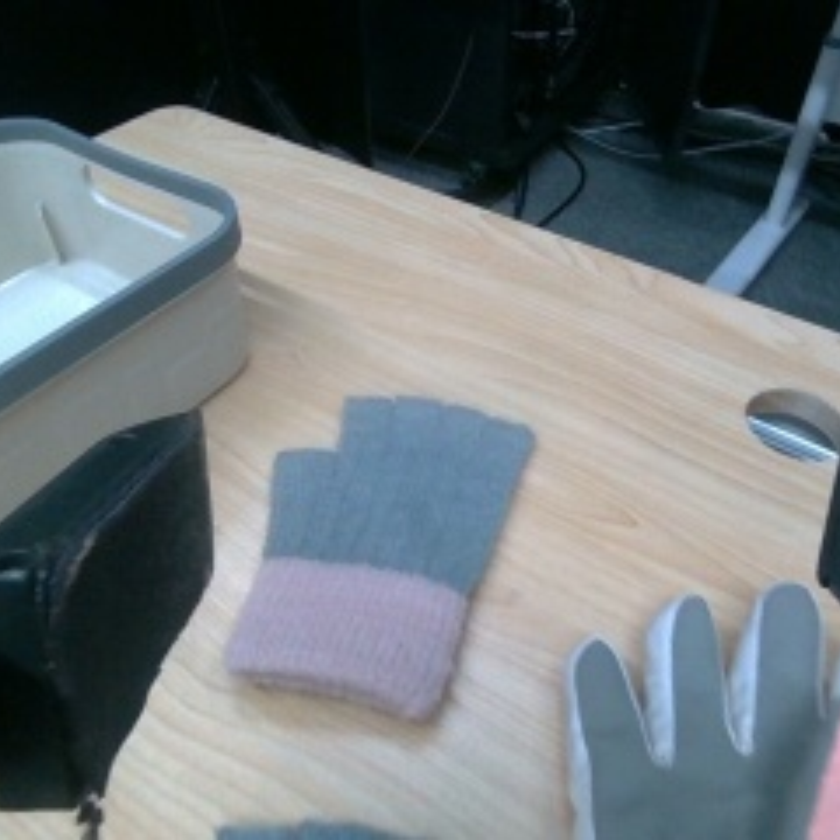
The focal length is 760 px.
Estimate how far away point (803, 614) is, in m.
0.265
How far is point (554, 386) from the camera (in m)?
0.397
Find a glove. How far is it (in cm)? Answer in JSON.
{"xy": [754, 761], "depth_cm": 23.4}
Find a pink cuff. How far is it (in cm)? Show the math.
Position in the image: (344, 624)
Opposite edges: (248, 607), (452, 656)
Span in the image = √((452 - 248)² + (656 - 607)²) = 210 px
Real span ≈ 7.9 cm
Depth = focal length · real span / span in the image = 760 · 7.9 / 210 = 28.6 cm
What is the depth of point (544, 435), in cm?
37.2
